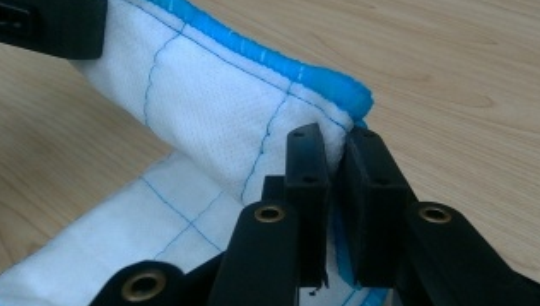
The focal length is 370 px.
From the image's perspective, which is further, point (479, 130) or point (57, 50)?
point (479, 130)

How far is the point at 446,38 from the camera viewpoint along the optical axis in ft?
0.873

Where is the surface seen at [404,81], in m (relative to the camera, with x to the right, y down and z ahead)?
(0.090, -0.048, 0.243)

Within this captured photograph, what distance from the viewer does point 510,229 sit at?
17.2 centimetres

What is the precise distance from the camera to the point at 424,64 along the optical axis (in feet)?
0.823

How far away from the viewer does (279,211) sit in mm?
70

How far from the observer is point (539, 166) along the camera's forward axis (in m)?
0.191

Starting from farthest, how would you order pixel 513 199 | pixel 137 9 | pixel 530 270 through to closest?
1. pixel 513 199
2. pixel 530 270
3. pixel 137 9

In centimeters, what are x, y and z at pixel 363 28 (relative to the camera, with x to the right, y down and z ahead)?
(7.3, -9.8, 28.3)

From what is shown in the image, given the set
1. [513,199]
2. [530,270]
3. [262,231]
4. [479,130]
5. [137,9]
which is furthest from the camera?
[479,130]

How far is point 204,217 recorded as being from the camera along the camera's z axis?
0.605ft

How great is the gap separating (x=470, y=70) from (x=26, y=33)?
24.6 cm

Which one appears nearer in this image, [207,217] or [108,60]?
[108,60]

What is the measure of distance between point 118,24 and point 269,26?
20.0 centimetres

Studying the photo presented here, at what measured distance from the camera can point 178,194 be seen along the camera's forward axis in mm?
193

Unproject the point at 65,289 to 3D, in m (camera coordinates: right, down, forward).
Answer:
(-0.092, 0.062, 0.176)

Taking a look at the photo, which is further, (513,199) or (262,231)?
(513,199)

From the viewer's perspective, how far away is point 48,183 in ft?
0.726

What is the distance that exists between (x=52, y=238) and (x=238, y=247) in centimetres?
17.3

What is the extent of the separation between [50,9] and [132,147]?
0.399ft

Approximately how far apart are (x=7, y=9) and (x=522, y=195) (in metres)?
0.228

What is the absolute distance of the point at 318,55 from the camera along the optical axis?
10.55 inches

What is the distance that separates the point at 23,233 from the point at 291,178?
7.40 inches
